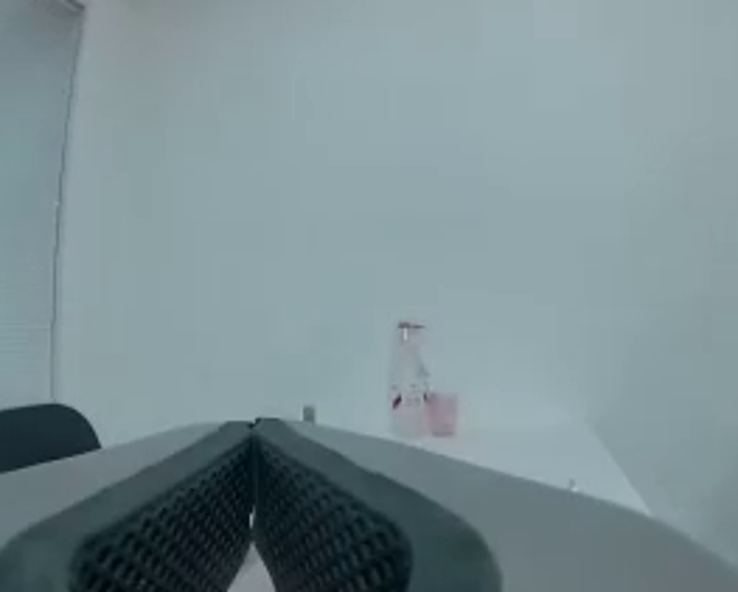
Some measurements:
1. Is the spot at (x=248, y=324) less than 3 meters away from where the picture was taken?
Yes
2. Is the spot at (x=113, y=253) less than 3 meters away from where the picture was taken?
Yes
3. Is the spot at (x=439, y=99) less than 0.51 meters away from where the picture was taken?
No
